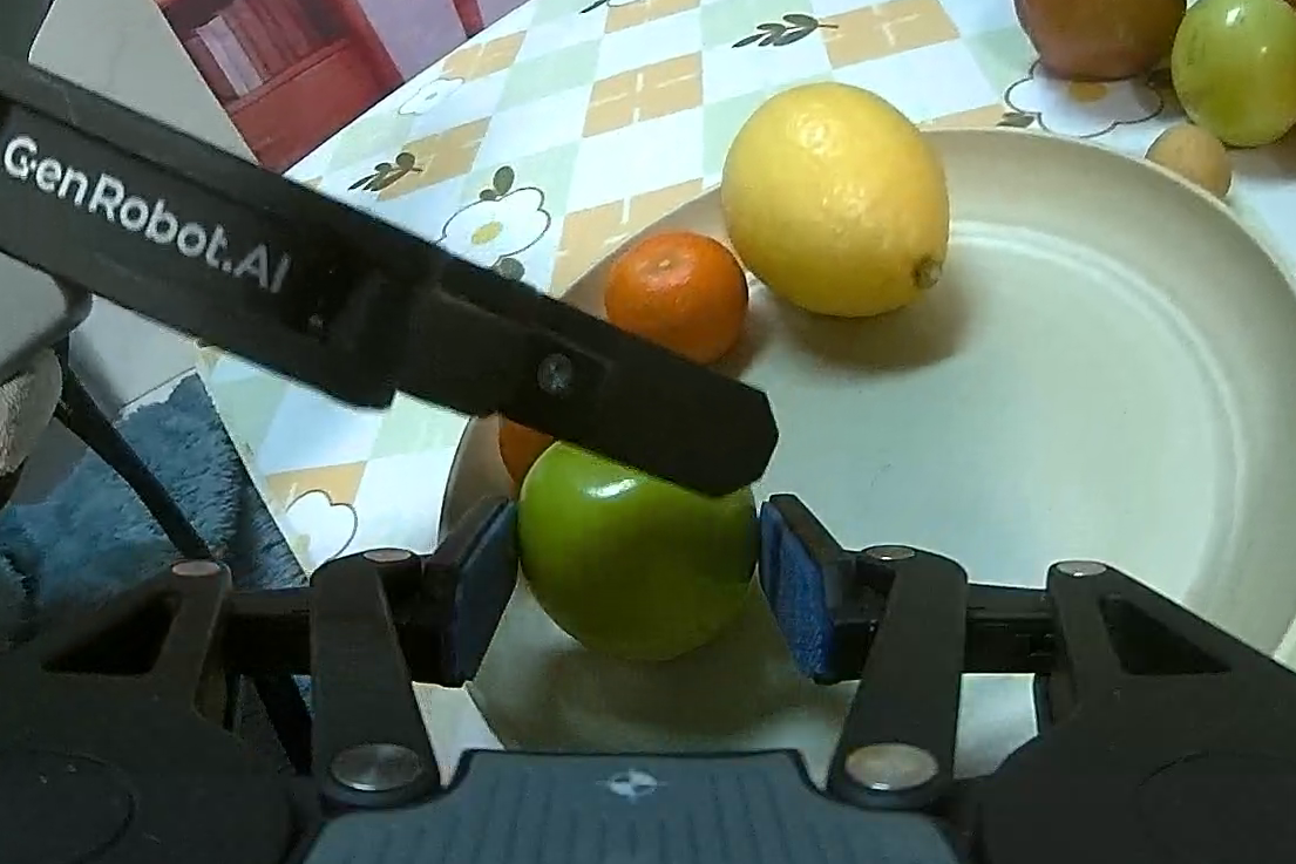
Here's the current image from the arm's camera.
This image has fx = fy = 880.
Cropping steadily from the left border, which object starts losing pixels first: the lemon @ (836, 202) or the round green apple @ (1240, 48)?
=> the lemon
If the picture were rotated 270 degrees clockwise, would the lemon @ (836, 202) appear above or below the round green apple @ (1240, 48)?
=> below
